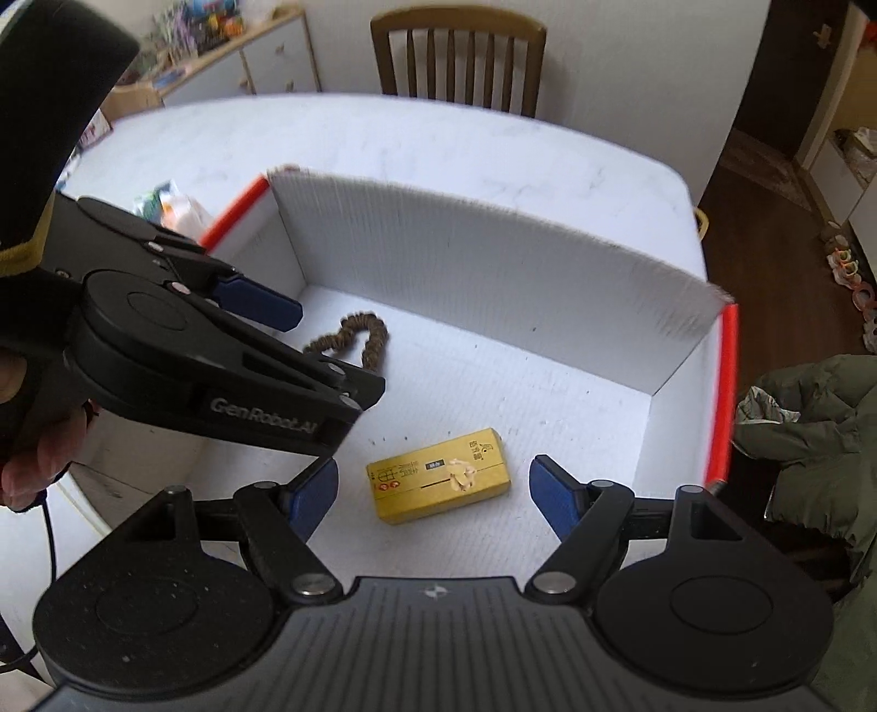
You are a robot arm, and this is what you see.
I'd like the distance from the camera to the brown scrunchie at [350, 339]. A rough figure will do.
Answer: About 28 centimeters.
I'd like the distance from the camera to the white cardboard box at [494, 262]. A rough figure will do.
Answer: About 22 centimeters.
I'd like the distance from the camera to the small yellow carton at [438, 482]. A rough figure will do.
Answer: About 20 centimeters.
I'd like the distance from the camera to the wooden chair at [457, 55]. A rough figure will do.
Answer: About 85 centimeters.
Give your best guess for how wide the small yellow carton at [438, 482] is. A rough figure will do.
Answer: About 3 centimeters.
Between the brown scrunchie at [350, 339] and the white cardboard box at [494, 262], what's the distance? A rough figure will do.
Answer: About 11 centimeters.
